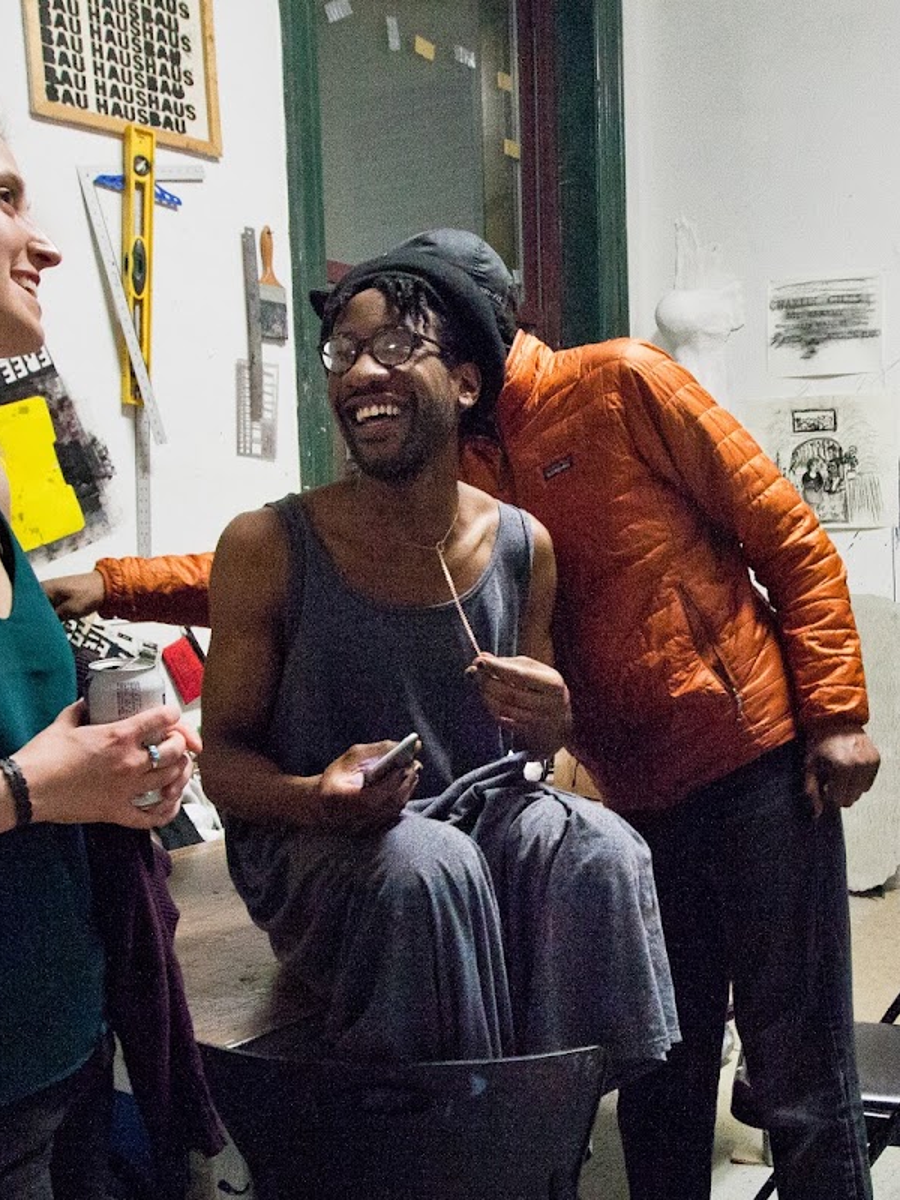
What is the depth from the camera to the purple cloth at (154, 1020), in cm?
109.8
